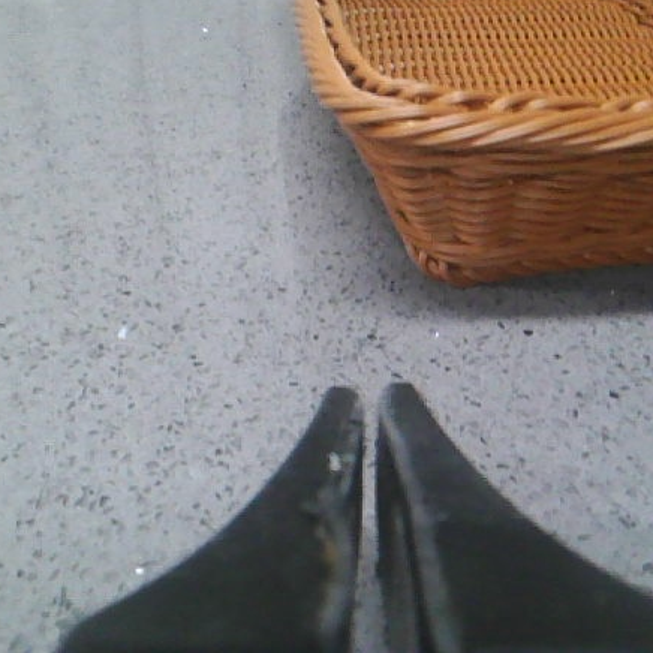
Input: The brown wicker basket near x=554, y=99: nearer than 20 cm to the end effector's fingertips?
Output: Yes.
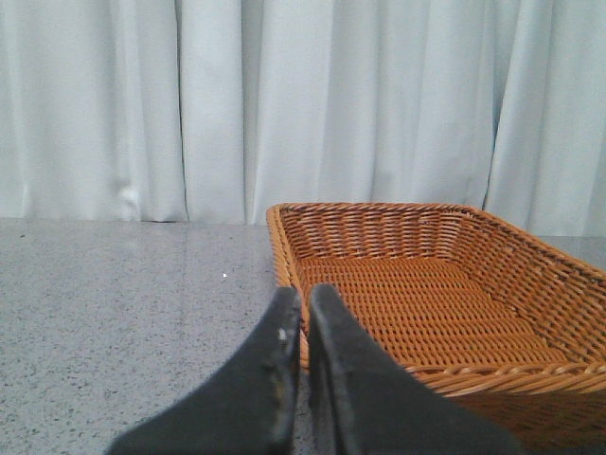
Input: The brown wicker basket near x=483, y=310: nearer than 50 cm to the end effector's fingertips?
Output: Yes.
